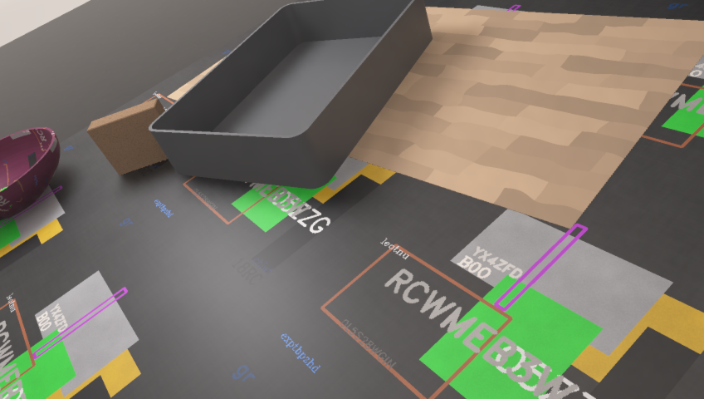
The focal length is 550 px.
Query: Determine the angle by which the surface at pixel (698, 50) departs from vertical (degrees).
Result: roughly 90 deg
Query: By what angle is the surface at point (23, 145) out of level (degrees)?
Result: roughly 60 deg
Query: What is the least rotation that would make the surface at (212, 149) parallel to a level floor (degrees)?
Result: roughly 90 deg
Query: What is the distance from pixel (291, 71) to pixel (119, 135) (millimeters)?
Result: roughly 199mm
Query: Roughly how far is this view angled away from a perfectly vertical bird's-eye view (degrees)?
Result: roughly 52 deg
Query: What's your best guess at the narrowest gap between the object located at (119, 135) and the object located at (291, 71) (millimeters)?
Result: roughly 11mm
